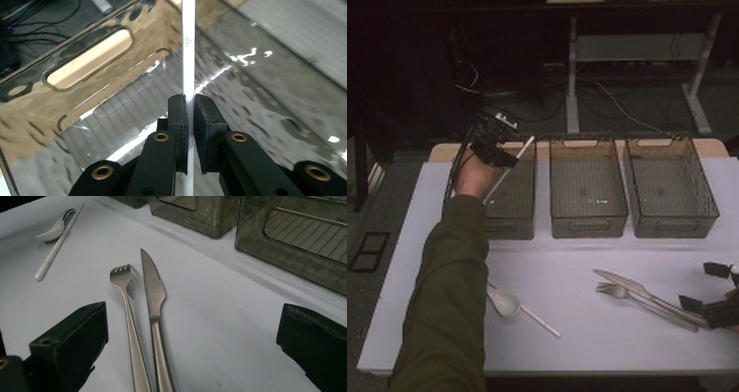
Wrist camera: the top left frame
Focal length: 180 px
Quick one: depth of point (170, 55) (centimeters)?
20.6 cm from the camera.
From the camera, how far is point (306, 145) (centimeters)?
Looks like 16.5 cm.
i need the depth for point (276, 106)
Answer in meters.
It's about 0.180 m away.
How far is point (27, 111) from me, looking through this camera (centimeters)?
Roughly 15.7 cm from the viewpoint.
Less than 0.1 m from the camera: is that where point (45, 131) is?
Nope.
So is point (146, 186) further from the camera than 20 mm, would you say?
Yep.
